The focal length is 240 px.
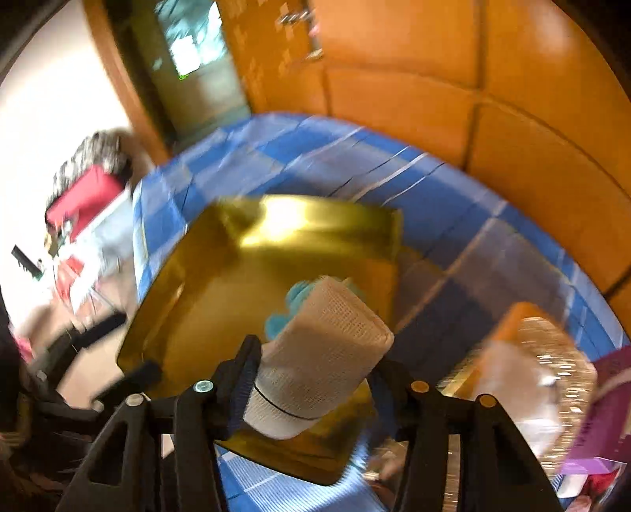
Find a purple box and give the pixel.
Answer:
[603, 414]

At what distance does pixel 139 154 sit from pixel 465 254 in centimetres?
186.3

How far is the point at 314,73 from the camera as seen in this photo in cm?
47.4

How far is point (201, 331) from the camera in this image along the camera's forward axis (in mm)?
273

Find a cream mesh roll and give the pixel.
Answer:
(323, 331)

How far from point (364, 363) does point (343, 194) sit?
30.7 cm

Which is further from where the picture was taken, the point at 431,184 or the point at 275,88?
the point at 275,88

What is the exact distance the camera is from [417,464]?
43mm

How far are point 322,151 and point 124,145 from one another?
1554mm

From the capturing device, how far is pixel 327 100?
1.706ft

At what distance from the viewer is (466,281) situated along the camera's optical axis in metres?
0.239

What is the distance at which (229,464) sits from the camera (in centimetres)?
17.6

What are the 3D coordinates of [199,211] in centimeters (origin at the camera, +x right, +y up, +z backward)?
(-21.0, 12.0, -41.0)

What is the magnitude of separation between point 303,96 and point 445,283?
2.174 ft

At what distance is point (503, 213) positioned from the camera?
0.280 meters

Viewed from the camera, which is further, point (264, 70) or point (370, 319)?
point (264, 70)

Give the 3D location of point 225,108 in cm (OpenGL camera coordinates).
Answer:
(-124.7, 243.1, -275.2)

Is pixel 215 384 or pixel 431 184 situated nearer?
pixel 215 384

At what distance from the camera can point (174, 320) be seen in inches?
11.36
